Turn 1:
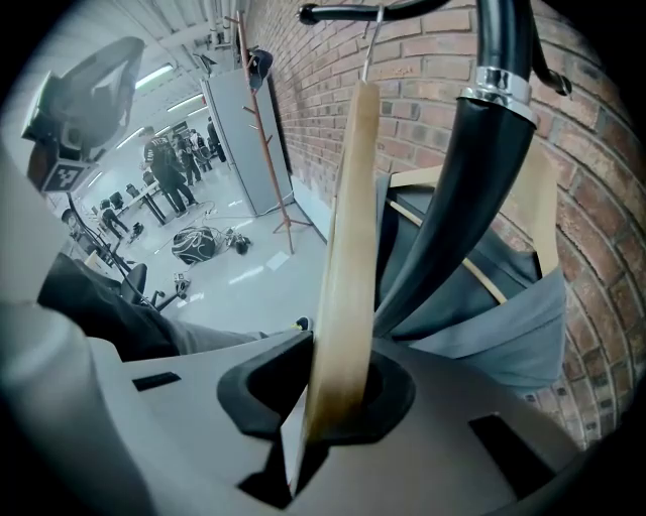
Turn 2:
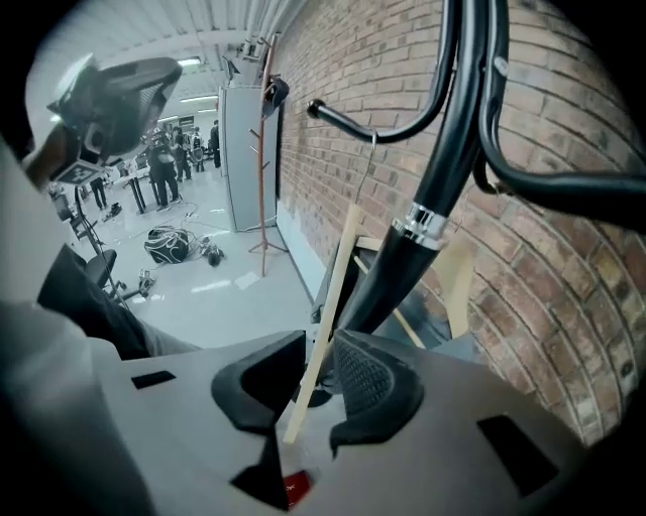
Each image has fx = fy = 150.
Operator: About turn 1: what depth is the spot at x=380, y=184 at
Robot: approximately 9.6 inches
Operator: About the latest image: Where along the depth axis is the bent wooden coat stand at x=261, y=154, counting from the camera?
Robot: approximately 34.3 inches
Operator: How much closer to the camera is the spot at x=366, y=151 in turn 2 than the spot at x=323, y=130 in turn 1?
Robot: 8.1 inches
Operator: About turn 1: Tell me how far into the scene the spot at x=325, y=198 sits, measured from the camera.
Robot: approximately 42.0 inches
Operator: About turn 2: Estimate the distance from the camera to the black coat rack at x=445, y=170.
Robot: approximately 3.2 inches
